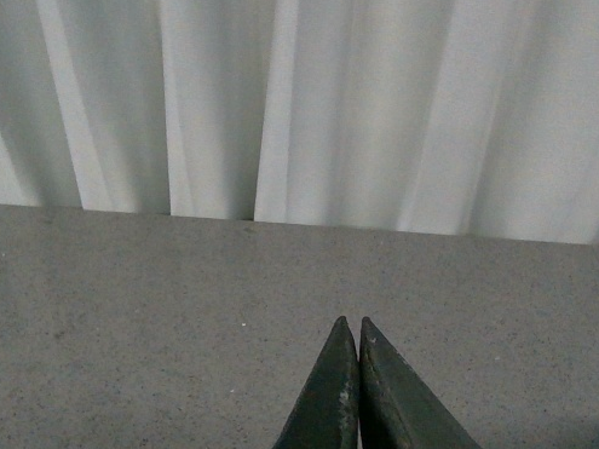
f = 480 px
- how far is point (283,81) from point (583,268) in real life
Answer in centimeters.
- Looks like 45.0 centimetres.
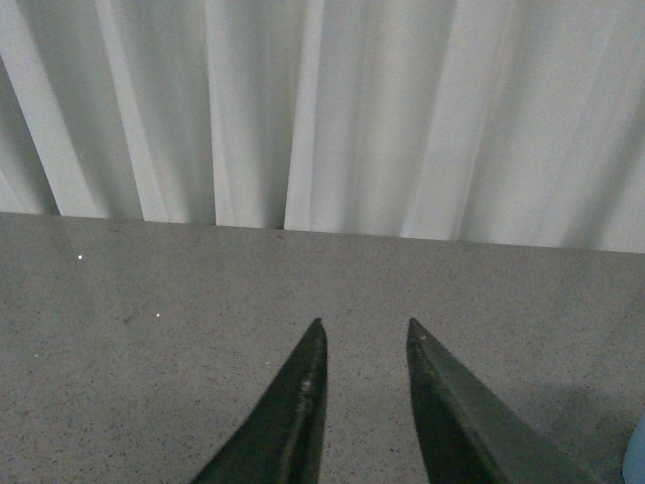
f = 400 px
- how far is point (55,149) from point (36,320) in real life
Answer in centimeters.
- Looks like 30.7 centimetres.
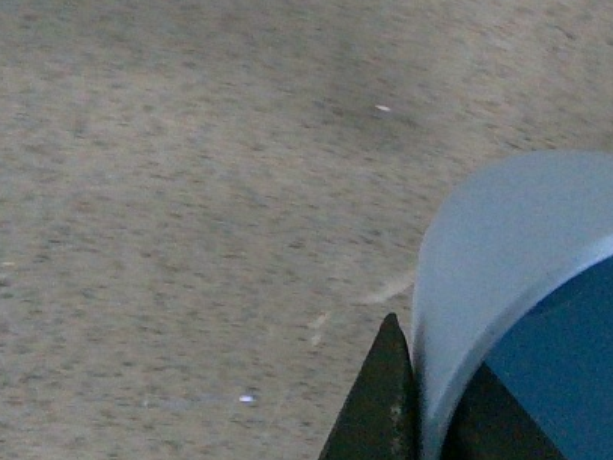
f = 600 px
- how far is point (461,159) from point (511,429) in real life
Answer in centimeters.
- Looks like 17.2 centimetres.
